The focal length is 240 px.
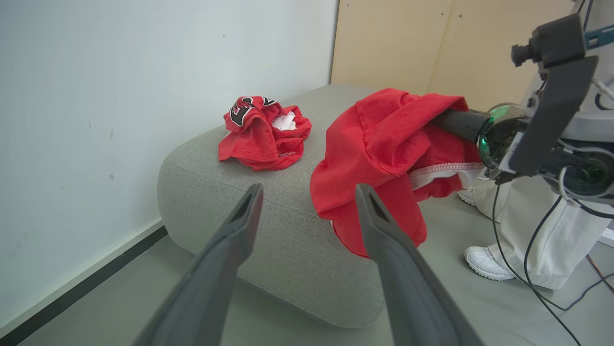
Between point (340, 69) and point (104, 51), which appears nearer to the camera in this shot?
point (104, 51)

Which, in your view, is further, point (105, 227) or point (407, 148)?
point (105, 227)

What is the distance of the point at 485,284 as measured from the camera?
67.2 cm

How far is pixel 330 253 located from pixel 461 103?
278 millimetres

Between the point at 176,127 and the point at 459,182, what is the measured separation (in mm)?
683

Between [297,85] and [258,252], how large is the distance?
1.00 m

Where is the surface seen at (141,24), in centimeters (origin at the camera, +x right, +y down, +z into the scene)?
(-36.9, -35.1, 48.0)

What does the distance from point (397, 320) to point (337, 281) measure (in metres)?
0.35

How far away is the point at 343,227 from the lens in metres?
0.27

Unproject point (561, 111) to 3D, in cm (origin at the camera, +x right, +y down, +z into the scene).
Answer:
(17.8, -5.1, 15.1)

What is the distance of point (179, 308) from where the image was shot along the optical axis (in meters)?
0.06

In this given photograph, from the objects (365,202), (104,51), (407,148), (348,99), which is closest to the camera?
(365,202)

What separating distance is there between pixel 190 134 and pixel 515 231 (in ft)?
3.23

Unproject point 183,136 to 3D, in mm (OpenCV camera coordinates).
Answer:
(-369, -141, 668)

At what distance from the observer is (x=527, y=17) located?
1014mm

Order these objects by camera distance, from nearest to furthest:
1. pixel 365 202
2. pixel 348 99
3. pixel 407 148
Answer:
1. pixel 365 202
2. pixel 407 148
3. pixel 348 99

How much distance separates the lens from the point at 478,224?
0.90m

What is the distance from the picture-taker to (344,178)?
24.1 cm

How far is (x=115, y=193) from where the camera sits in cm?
53.5

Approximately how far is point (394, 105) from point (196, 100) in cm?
63.4

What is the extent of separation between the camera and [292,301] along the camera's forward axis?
1.553ft

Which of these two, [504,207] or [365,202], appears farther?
[504,207]

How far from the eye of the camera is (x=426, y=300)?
0.06m
